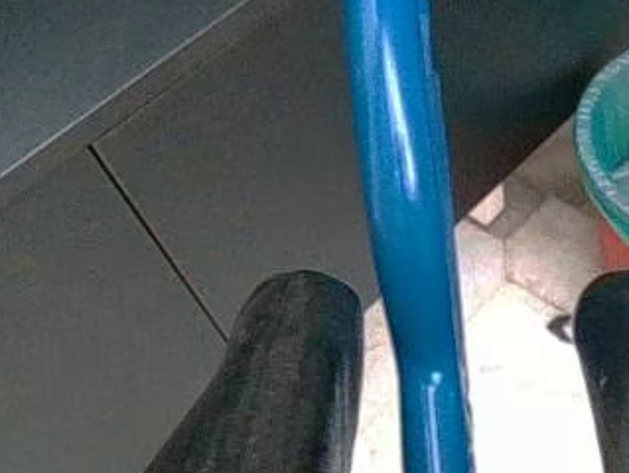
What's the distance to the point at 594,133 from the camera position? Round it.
Its depth is about 72 cm.
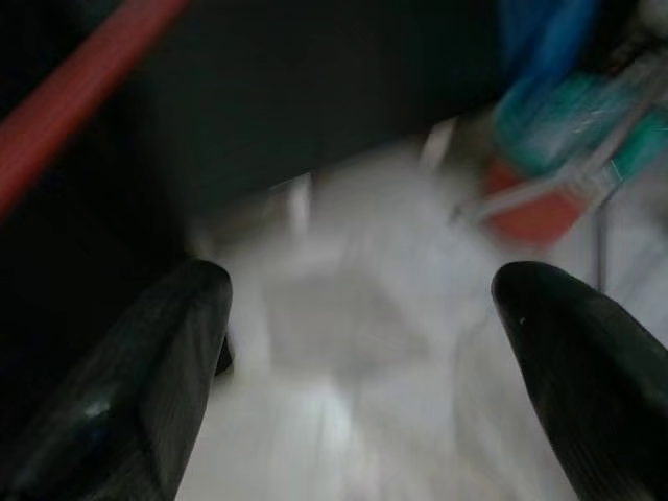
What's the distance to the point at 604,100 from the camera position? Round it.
Its depth is about 78 cm.
